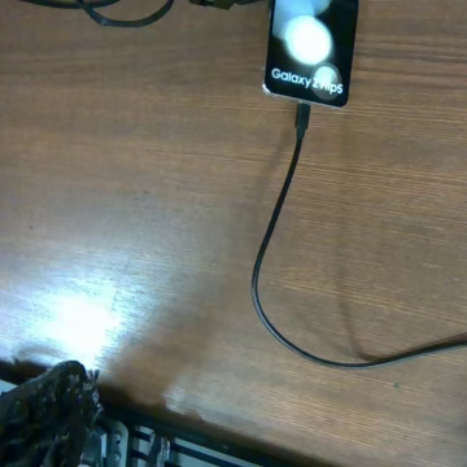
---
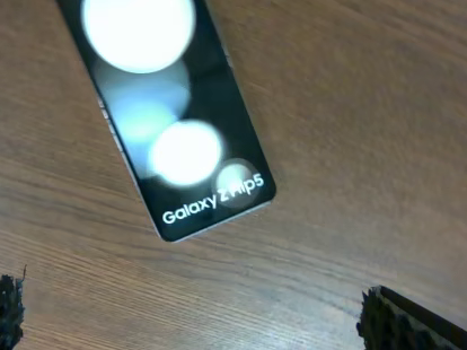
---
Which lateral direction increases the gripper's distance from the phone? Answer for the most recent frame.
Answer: right
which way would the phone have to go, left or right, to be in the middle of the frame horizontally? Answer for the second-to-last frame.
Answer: left
